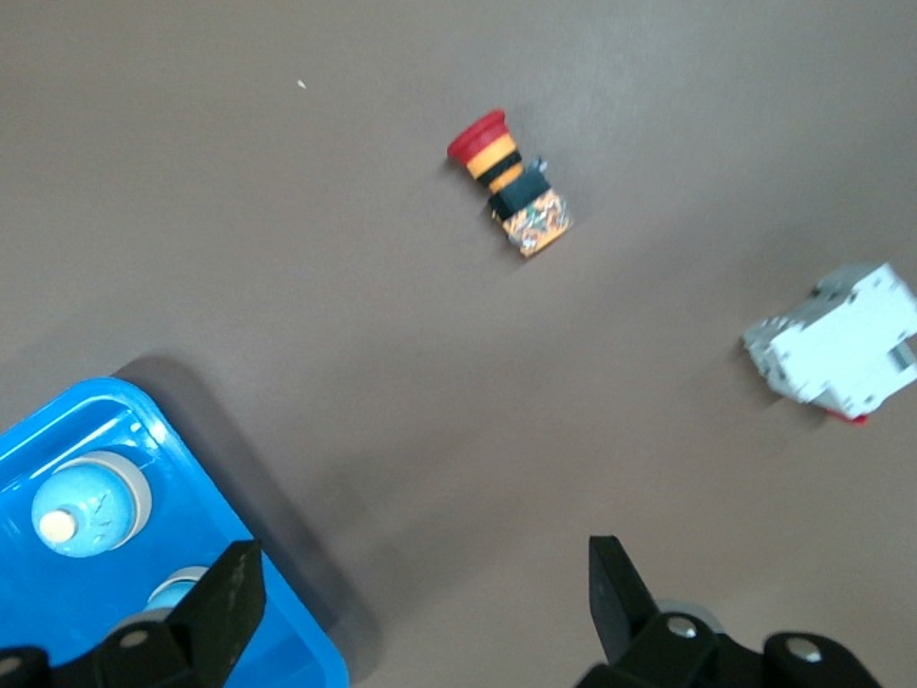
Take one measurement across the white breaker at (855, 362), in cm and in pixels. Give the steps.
Actual size ~ 7.2 cm
Edge pixels: (809, 294), (882, 401)
Apparent size = sqrt((882 - 809)**2 + (401 - 294)**2) = 130 px
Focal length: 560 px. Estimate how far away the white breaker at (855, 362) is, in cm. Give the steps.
Distance = focal length * actual size / apparent size = 560 * 7.2 / 130 = 31.0 cm
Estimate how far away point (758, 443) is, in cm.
35.2
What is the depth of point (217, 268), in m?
0.345
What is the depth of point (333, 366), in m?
0.352
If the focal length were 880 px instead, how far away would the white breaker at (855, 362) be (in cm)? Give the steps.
Distance = focal length * actual size / apparent size = 880 * 7.2 / 130 = 48.7 cm
